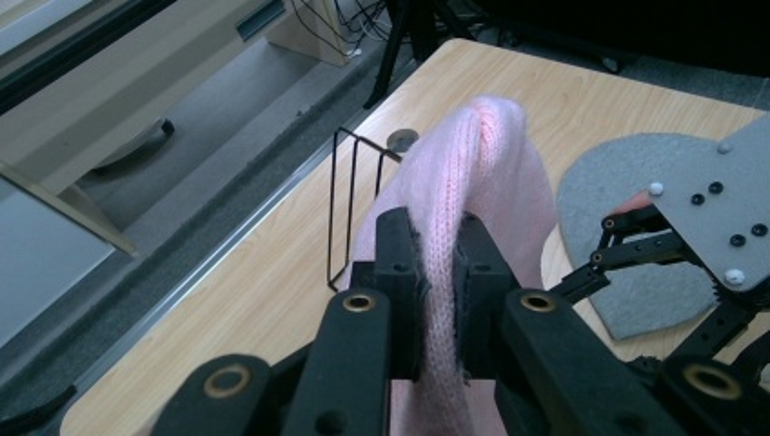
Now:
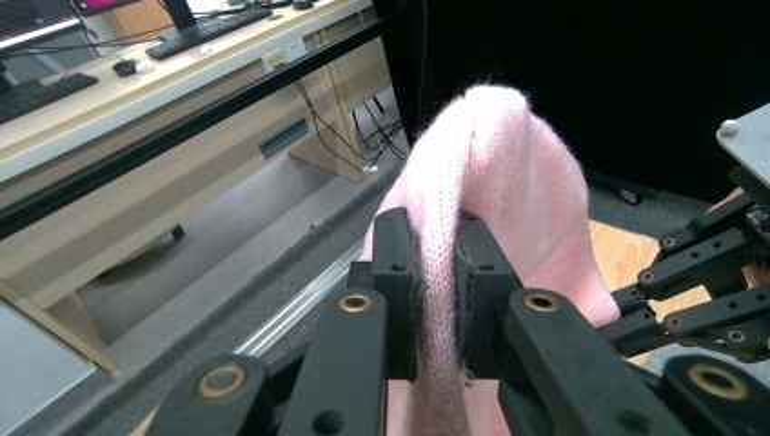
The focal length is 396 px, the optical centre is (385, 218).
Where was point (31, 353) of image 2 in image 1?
[55, 234]
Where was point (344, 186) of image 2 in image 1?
[328, 71]
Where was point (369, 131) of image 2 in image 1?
[351, 13]
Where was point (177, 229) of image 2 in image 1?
[166, 125]
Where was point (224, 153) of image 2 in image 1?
[201, 36]
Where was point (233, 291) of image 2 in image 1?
[229, 177]
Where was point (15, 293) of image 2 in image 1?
[25, 179]
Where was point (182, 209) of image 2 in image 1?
[168, 97]
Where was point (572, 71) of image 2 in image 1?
out of view
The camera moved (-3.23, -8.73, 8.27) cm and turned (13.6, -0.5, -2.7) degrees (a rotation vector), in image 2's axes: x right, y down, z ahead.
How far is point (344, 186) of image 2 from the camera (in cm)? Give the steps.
Same point in image 1: (328, 71)
Lens distortion: small
Corrected for the turn = (328, 71) rotated by (-13.6, 0.5, 2.7) degrees = (339, 169)
Parallax in y = 169 − 186 = -17 px
Pixels from centre = 169 − 218 = -49 px
Depth = (focal length × move down − pixels from centre × move ahead) ÷ parallax = (396 × (-8.73) − (-49) × 8.27) ÷ (-17) = (-3457.08 − (-405.23)) ÷ (-17) = -3051.85 ÷ (-17) = 179.5 cm
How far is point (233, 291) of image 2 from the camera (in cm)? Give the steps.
Same point in image 1: (229, 177)
Lens distortion: small
Corrected for the turn = (229, 177) rotated by (-13.6, 0.5, 2.7) degrees = (233, 264)
Parallax in y = 264 − 291 = -27 px
Pixels from centre = 264 − 218 = 46 px
Depth = (focal length × move down − pixels from centre × move ahead) ÷ parallax = (396 × (-8.73) − 46 × 8.27) ÷ (-27) = (-3457.08 − 380.42) ÷ (-27) = -3837.5 ÷ (-27) = 142.1 cm
